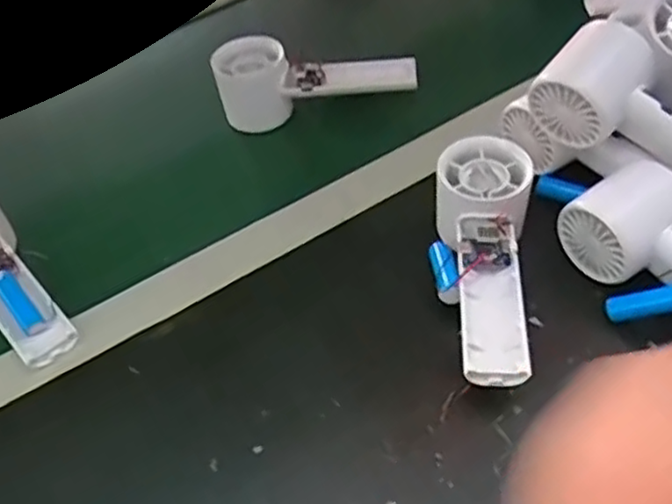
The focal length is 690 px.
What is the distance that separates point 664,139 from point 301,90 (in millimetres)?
269

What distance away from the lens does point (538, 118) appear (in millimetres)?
437

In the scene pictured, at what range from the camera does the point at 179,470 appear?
37.2 centimetres

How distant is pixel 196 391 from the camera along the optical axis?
402 mm

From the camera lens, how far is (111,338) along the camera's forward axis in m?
0.43

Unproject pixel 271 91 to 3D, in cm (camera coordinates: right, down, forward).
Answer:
(-5.1, -12.7, 55.0)

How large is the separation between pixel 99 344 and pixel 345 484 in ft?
0.58

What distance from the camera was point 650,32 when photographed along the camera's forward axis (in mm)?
409

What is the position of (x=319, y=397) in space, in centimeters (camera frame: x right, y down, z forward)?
(-0.9, 8.2, 39.3)

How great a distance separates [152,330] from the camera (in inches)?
17.09

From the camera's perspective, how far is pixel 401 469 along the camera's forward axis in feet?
1.18

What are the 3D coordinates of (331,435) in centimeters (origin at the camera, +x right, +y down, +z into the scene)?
(-0.2, 10.0, 37.7)

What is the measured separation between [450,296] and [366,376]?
2.62 inches

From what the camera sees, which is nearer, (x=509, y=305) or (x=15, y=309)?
(x=509, y=305)

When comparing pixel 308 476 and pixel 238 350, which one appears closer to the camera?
pixel 308 476

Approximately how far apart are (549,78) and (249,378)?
251mm

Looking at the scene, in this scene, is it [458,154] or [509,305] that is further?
[458,154]

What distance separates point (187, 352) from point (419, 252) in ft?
0.52

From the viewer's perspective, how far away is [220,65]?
54.5cm

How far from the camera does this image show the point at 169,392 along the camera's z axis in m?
0.40

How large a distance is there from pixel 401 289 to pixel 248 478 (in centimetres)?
14.5
